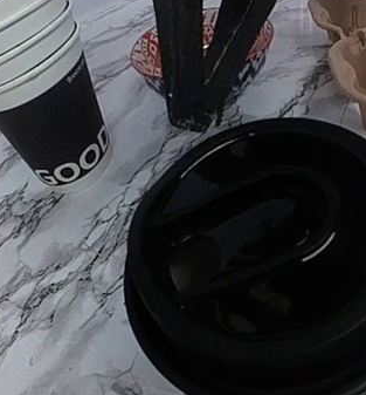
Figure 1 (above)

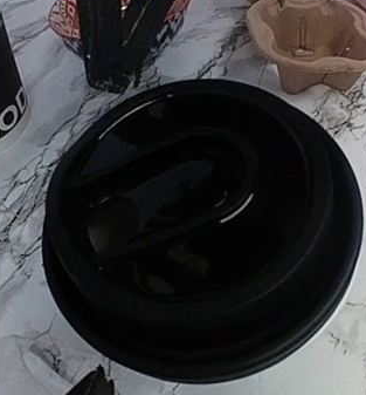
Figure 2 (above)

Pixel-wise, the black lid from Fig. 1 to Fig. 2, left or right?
left
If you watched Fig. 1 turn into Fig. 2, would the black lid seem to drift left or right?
left
